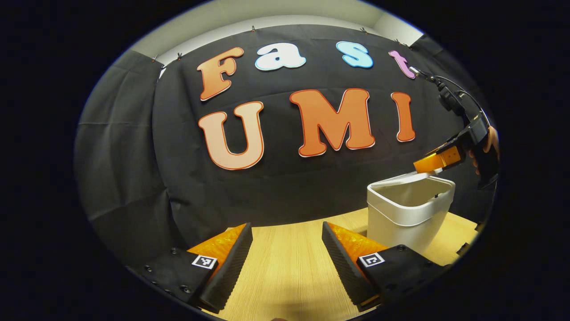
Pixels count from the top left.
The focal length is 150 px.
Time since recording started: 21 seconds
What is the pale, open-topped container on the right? A bin.
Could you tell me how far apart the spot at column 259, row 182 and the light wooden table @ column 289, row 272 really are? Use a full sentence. The distance separating the spot at column 259, row 182 and the light wooden table @ column 289, row 272 is roughly 17 inches.
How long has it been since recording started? It has been 21 seconds since recording started.
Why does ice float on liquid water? Ice floats because it is less dense than liquid water.
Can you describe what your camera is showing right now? I see a light wooden surface with a pale bin standing on its right side, and my two black and orange fingers reach in from the bottom. Behind it hangs a dark cloth with large colourful letters spelling 'Fast UMI'. At the right, another device with an orange tip is near the bin.
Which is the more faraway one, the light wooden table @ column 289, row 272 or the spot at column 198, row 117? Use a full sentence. Comparing the light wooden table @ column 289, row 272 with the spot at column 198, row 117, the object at greater depth is the spot at column 198, row 117.
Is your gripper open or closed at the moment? My gripper is open.
